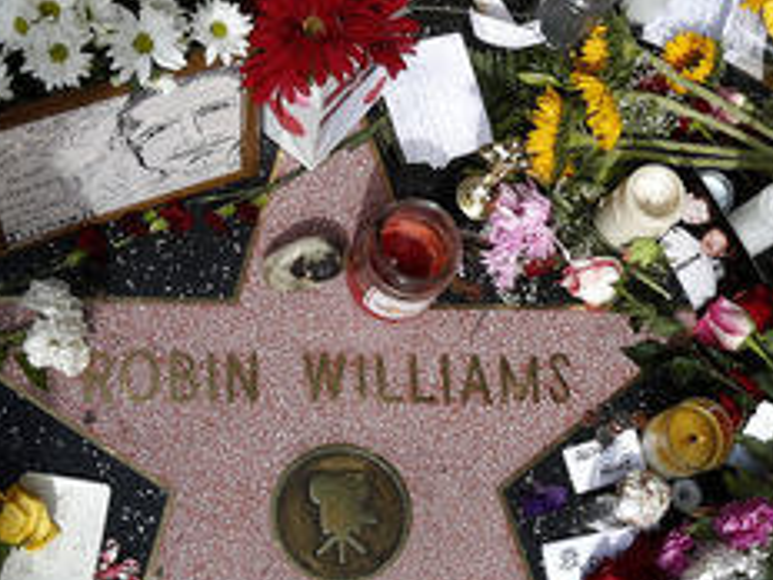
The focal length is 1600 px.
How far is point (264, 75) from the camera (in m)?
1.440
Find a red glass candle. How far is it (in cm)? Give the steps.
Location: (404, 258)
Edges: (364, 308), (441, 211)
Size in pixels = sqrt((441 - 364)^2 + (308 - 211)^2) = 124 px
True size ≈ 12.7 cm
Depth = focal length * true size / size in pixels = 1600 * 12.7 / 124 = 163.9 cm
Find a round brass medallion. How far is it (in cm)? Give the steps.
Location: (341, 515)
Edges: (274, 495), (404, 531)
Size in pixels = sqrt((404 - 274)^2 + (531 - 495)^2) = 135 px
True size ≈ 14.1 cm
Depth = focal length * true size / size in pixels = 1600 * 14.1 / 135 = 167.1 cm
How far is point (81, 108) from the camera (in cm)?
148.3
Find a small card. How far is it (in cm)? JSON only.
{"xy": [64, 555], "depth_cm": 162.5}
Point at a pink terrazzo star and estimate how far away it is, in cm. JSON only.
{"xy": [268, 431], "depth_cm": 167.3}
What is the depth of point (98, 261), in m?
1.656
